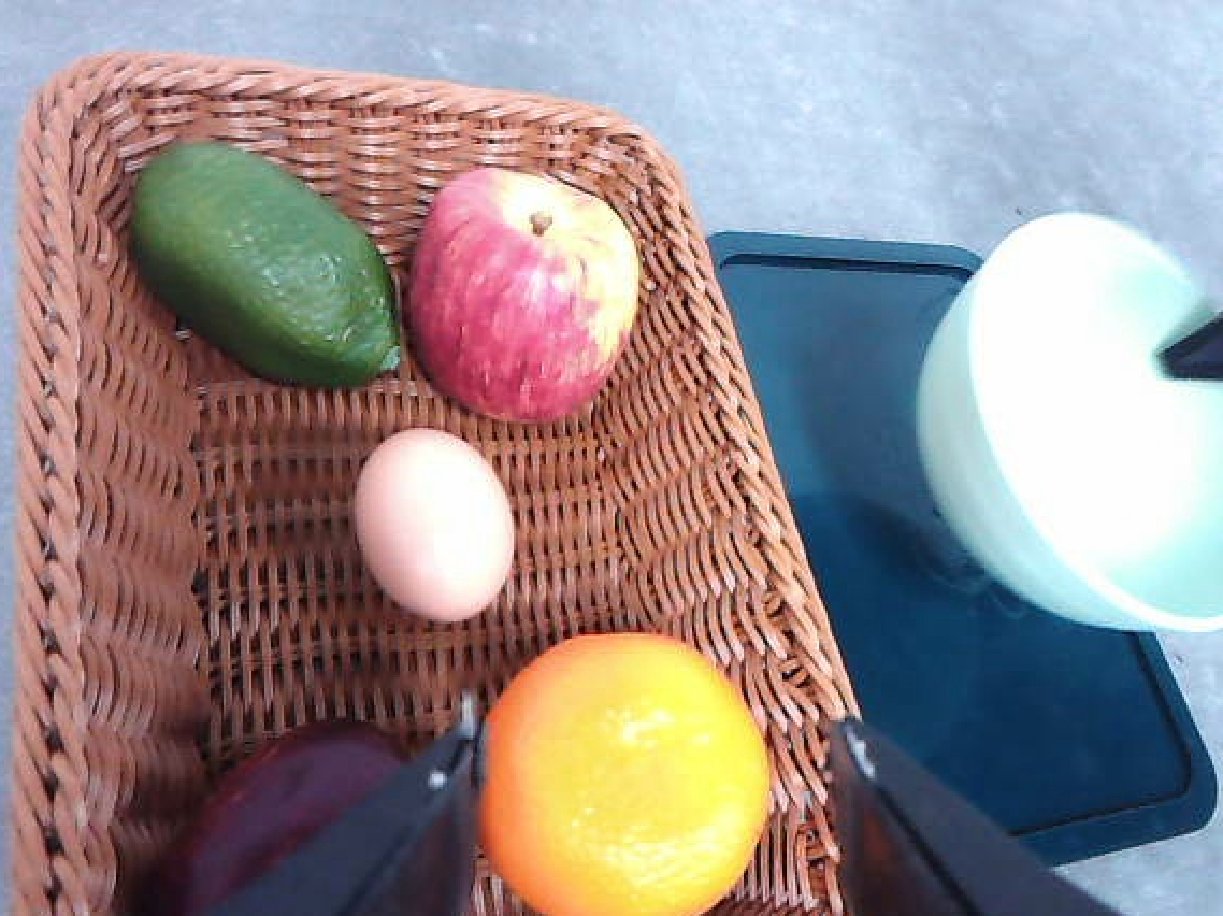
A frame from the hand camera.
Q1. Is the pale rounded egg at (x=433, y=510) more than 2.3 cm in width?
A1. Yes.

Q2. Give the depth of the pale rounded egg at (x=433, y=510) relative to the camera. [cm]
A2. 26.8 cm.

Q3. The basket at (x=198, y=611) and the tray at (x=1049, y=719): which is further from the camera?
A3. The tray.

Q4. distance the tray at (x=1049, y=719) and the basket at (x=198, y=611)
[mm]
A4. 295 mm.

